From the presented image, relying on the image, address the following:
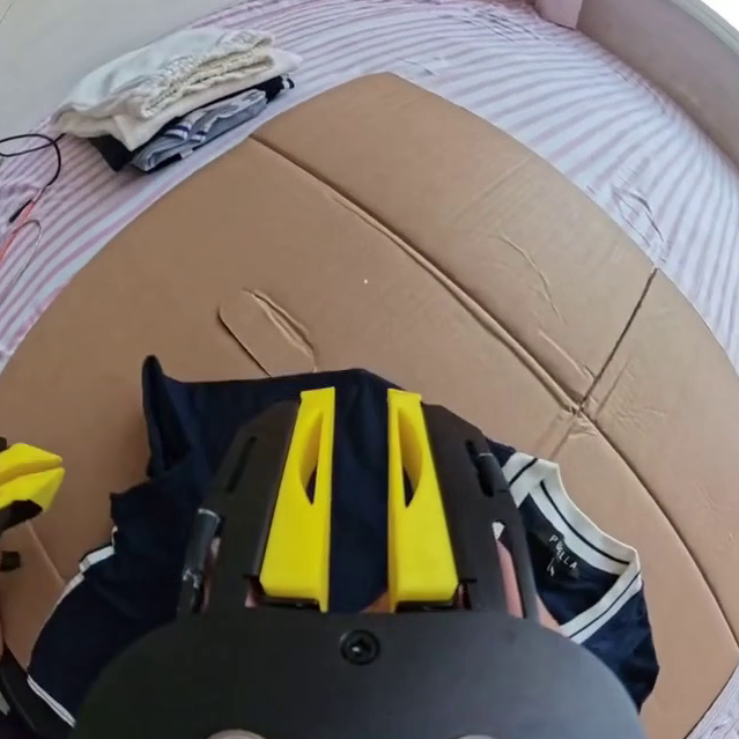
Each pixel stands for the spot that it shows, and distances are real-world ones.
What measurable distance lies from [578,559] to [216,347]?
422mm

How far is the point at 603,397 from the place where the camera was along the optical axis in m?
0.307

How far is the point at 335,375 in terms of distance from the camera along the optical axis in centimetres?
29.3

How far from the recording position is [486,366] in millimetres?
312

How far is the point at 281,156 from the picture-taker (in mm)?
385

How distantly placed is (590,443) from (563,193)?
1.139ft

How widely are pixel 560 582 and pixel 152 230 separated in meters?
0.615

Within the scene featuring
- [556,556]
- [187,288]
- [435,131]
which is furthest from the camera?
[435,131]

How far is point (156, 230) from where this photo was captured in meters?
0.346

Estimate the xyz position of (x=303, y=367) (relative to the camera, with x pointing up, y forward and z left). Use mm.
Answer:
(3, 303, 62)

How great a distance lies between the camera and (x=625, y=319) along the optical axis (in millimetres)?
336

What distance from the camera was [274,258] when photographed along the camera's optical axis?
0.338 meters

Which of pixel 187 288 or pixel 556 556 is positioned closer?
pixel 556 556

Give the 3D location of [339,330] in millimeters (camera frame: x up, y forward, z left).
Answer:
(39, 317, 29)

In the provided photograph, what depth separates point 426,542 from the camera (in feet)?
0.214

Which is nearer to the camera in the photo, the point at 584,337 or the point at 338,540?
the point at 338,540

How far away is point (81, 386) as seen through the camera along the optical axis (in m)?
0.283

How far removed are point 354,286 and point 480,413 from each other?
0.178 metres

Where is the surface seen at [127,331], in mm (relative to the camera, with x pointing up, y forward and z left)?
(49, 305, 271)

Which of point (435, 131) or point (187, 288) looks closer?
point (187, 288)

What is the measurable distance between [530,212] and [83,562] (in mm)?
664

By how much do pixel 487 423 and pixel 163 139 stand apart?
57.6cm

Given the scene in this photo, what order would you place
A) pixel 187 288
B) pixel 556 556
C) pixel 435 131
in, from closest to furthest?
pixel 556 556, pixel 187 288, pixel 435 131
